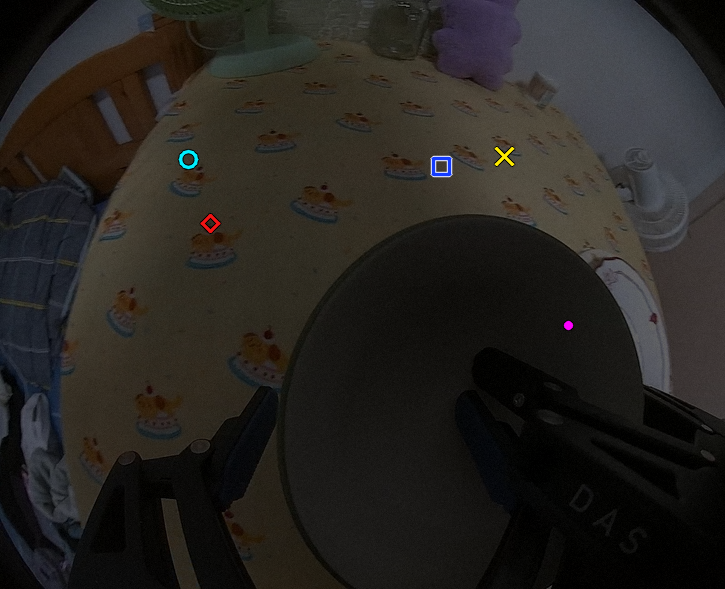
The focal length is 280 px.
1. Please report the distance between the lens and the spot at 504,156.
24.9 cm
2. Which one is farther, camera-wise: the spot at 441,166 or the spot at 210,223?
The spot at 441,166
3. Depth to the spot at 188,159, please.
18.6 cm
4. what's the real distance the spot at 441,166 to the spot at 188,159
23.3 cm
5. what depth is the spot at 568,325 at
9.2 cm
